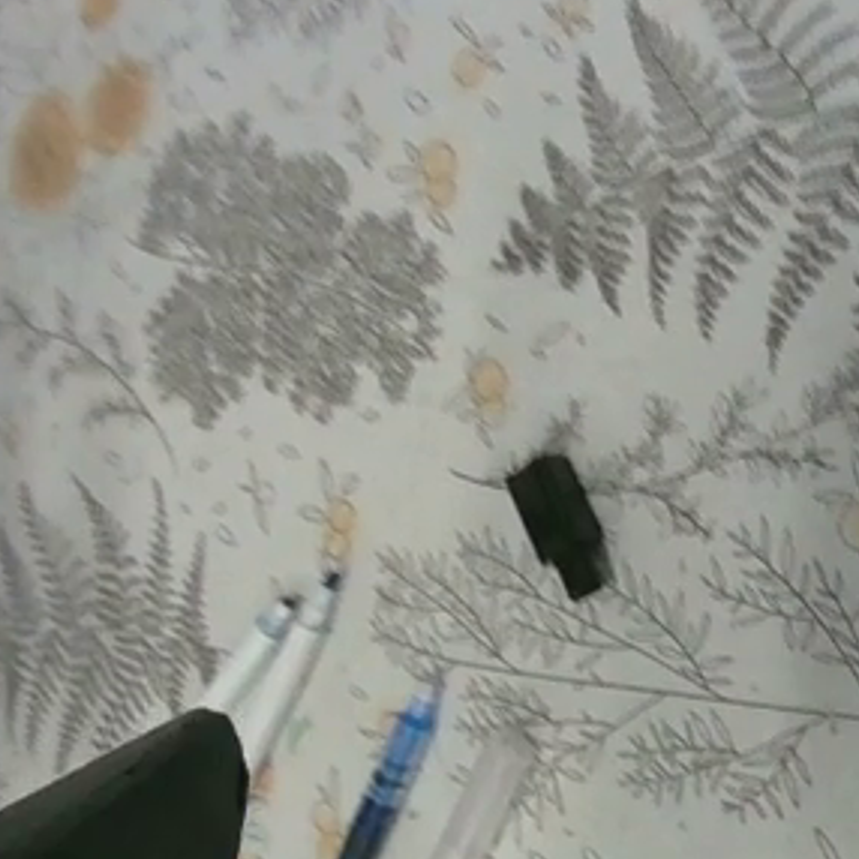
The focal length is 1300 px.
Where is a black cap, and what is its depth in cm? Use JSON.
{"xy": [557, 524], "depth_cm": 29.7}
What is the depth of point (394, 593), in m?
0.340
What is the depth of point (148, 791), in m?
0.118
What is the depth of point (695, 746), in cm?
28.9
